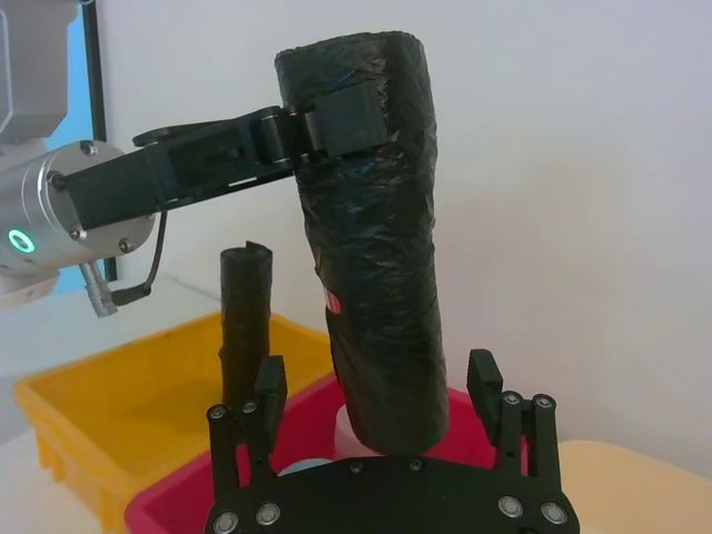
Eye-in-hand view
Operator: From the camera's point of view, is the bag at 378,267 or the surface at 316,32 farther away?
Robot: the surface at 316,32
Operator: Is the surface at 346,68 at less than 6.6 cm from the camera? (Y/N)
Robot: N
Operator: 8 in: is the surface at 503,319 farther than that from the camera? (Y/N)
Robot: Y
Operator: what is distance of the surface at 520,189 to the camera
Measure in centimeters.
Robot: approx. 39.6 cm
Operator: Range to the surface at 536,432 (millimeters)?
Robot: approx. 136 mm
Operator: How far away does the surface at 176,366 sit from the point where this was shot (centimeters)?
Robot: approx. 44.6 cm
